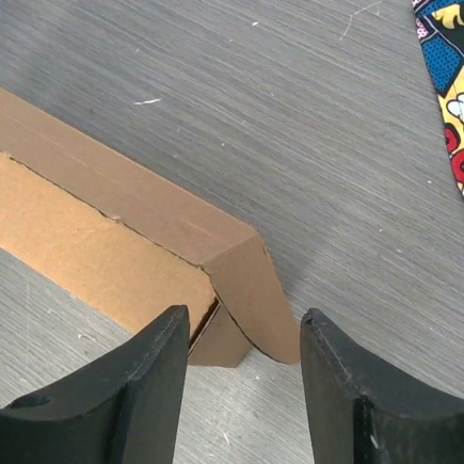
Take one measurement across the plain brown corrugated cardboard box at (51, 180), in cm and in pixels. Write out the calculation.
Physical size ≈ 6.4 cm
Edges: (11, 253), (79, 132)
Apparent size = √((79 - 11)² + (253 - 132)²) = 139 px
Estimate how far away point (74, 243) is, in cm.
19.2
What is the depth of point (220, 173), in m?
0.396
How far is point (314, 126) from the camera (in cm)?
39.8
